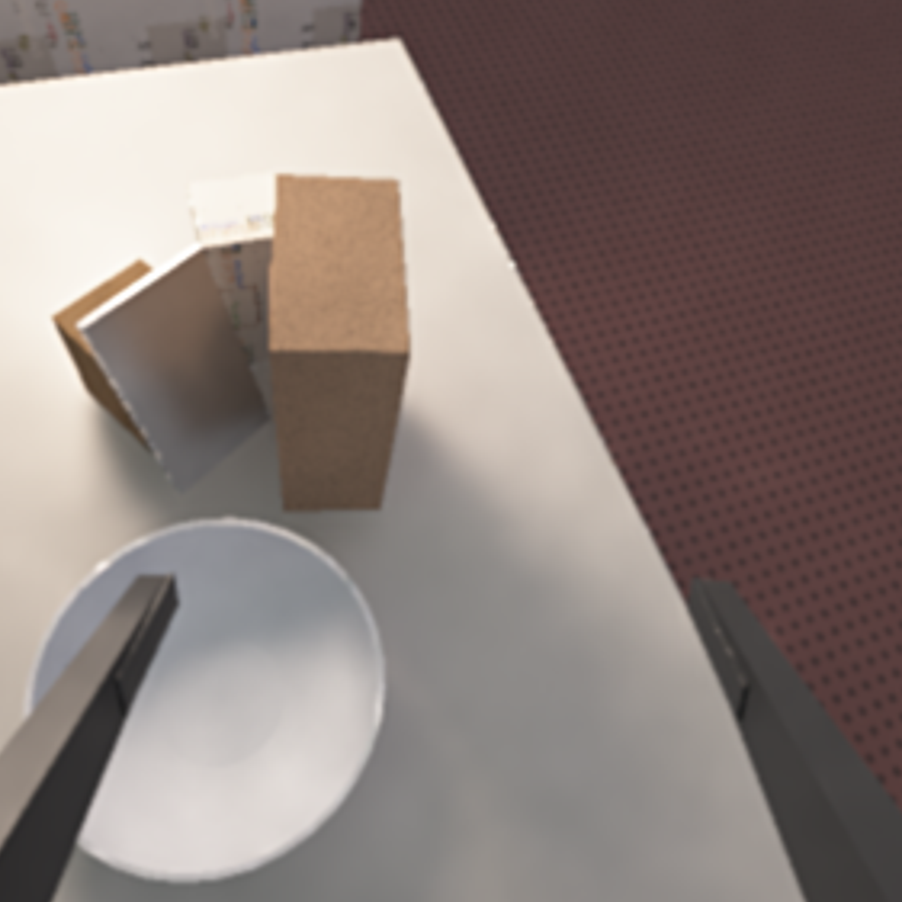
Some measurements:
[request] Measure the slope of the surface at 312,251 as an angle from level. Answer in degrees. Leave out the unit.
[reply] 0
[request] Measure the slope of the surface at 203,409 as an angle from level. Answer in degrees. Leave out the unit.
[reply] 72
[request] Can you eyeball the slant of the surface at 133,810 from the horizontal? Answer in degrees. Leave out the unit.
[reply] 46
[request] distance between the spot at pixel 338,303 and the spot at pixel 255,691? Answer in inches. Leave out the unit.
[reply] 8.8
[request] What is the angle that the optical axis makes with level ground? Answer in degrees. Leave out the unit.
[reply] 62
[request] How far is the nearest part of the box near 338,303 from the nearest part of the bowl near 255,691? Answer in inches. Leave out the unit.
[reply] 1.2
